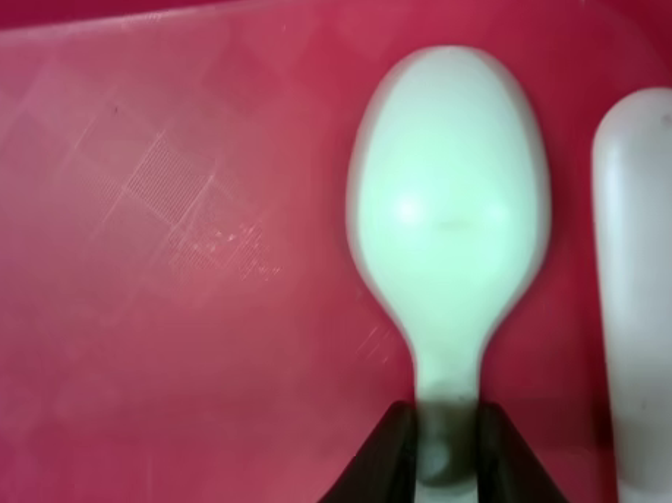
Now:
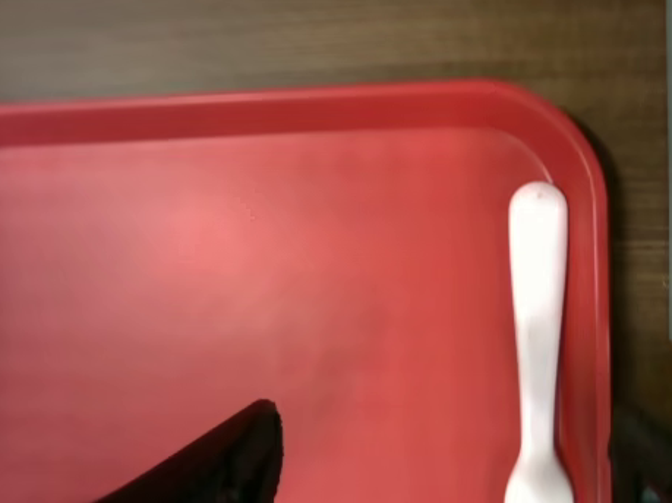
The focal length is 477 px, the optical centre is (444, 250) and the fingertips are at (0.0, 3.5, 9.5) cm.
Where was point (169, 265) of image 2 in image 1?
out of view
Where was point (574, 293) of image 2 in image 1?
out of view
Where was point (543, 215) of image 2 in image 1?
out of view
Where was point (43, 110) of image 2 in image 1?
out of view
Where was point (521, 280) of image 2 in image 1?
[623, 292]
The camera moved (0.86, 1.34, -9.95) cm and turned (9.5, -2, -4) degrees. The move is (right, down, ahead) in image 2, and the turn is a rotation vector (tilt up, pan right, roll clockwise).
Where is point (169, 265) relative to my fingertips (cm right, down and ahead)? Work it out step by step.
Match in image 1: out of view, so can't triangulate
Estimated depth ≈ 20.2 cm
Right of the camera ≈ -11.8 cm
Down from the camera ≈ 0.6 cm
From the fingertips = (right, down, depth) − fingertips = (-11.8, 0.6, 20.2) − (0.0, 3.5, 9.5) = (-11.8, -2.9, 10.7) cm
Between the fingers? no
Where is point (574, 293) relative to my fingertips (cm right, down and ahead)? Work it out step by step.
Match in image 1: out of view, so can't triangulate
Estimated depth ≈ 18.0 cm
Right of the camera = (x − centre x) × depth ÷ focal length = (574 − 444) × 18.0 ÷ 477 = 4.9 cm
Down from the camera = (y − centre y) × depth ÷ focal length = (293 − 250) × 18.0 ÷ 477 = 1.6 cm
From the fingertips = (right, down, depth) − fingertips = (4.9, 1.6, 18.0) − (0.0, 3.5, 9.5) = (4.9, -1.9, 8.5) cm
Between the fingers? no
